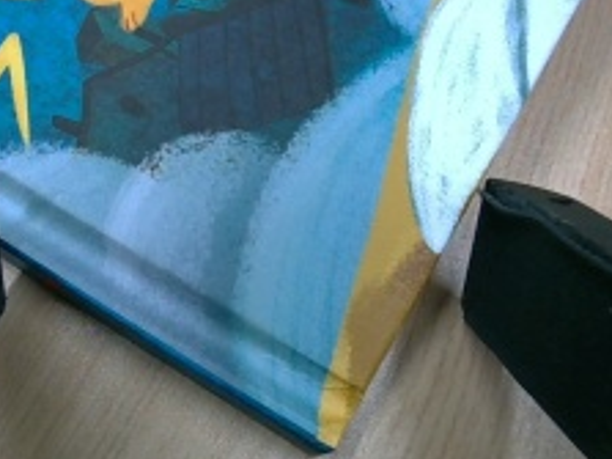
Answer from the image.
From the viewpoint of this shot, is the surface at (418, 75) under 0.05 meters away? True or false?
false
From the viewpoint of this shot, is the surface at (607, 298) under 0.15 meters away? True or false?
true
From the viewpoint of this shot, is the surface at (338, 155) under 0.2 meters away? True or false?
true
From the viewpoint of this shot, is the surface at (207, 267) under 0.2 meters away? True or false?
true
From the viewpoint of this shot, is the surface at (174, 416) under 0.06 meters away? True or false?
false
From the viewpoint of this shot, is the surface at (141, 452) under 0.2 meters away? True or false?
true
